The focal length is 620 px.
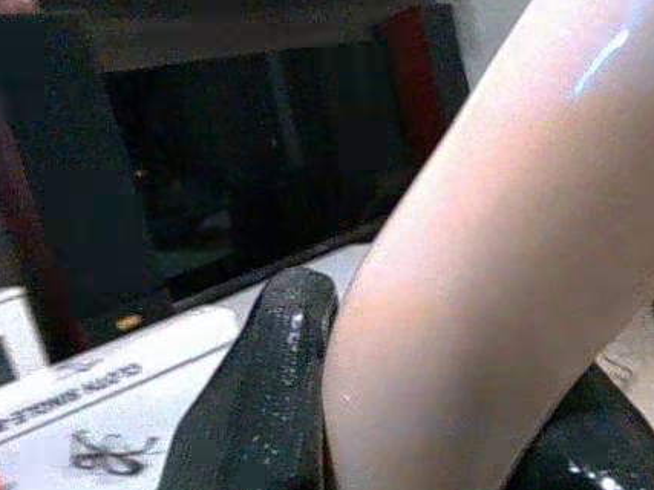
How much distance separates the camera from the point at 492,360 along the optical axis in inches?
2.39

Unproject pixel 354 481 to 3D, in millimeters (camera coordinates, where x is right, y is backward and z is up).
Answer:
(3, -62, -23)

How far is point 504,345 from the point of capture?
6.0 cm

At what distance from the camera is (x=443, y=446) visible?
59 millimetres

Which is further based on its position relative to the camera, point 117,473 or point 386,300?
point 117,473

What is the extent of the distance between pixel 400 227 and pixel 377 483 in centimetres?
2.5

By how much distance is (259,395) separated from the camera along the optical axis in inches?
2.32

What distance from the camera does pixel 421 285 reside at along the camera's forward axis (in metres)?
0.059

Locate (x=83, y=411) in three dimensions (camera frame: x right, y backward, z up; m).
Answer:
(-0.336, -0.868, -0.229)

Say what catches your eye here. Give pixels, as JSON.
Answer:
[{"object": "dustpan handle", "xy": [538, 227]}]

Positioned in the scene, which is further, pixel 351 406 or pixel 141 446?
pixel 141 446

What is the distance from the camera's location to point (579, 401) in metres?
0.066

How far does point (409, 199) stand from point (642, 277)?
2.4cm

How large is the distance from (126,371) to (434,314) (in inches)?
36.27

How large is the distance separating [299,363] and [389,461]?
0.013m

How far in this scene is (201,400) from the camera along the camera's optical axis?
6.4 centimetres

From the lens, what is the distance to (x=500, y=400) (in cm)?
6.0
